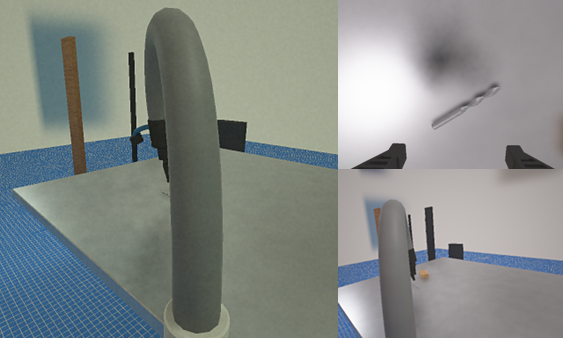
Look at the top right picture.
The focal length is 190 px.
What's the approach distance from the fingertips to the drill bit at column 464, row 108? 6.1 centimetres
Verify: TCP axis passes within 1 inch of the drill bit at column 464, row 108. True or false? True
